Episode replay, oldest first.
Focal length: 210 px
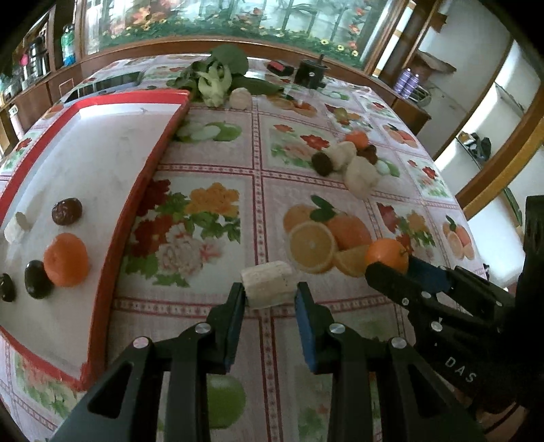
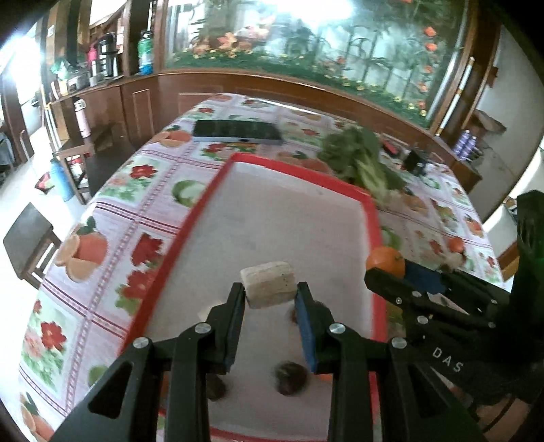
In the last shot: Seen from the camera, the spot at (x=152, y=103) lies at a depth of 0.966 m.
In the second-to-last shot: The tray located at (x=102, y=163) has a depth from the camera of 0.152 m.
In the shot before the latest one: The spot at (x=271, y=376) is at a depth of 0.109 m.
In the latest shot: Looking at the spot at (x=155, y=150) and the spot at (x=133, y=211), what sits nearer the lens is the spot at (x=133, y=211).
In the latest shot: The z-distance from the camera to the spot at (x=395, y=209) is 0.299 m.
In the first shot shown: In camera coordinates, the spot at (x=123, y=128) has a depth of 0.183 m.
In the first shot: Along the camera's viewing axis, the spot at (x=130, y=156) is 0.164 m out.
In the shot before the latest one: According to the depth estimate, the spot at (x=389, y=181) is 0.248 m from the camera.
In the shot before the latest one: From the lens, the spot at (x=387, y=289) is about 0.117 m away.
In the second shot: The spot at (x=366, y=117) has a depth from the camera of 1.004 m.
